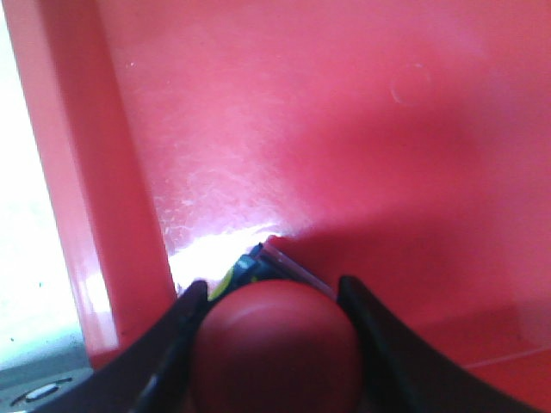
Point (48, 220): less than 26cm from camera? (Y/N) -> Y
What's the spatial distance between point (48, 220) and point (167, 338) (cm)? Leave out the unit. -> 12.4
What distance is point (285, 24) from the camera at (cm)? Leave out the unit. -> 17.5
